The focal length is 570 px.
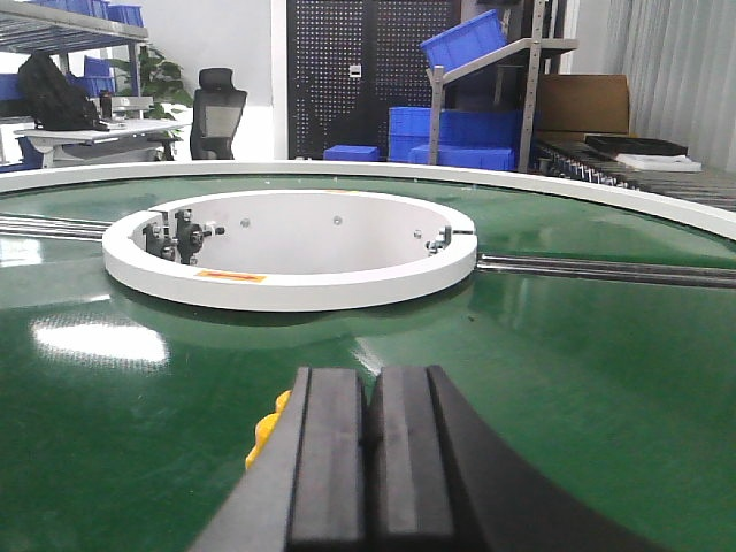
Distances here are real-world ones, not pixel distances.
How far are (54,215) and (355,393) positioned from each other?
1.146 meters

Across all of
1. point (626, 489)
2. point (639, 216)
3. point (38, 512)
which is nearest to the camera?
point (38, 512)

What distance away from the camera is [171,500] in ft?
1.160

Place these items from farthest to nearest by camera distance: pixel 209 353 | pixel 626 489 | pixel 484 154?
pixel 484 154 → pixel 209 353 → pixel 626 489

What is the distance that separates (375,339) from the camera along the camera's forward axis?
23.71 inches

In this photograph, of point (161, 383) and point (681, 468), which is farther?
point (161, 383)

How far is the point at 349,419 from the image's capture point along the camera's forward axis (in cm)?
9.8

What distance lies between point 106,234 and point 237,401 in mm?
454

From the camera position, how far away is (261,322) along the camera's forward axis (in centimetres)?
63.4

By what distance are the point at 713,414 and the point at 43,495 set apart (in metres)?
0.512

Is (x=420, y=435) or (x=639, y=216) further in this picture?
(x=639, y=216)

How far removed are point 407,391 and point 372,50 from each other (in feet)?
15.429

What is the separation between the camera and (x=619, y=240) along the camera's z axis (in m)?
1.038

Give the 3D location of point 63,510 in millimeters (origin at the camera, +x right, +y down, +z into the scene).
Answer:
(-179, 152, 344)

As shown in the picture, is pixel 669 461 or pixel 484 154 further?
pixel 484 154

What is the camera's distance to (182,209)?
1.032m

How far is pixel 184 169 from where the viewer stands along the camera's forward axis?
160.3cm

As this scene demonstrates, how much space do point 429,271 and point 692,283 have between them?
404 mm

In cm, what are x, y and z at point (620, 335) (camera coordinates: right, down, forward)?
(28.5, 8.8, 63.8)

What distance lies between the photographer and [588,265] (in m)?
0.891

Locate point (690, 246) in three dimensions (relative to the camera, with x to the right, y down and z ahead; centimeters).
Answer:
(57.2, -1.7, 100.9)

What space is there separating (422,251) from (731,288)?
49.3 centimetres

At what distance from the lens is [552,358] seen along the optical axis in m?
0.580
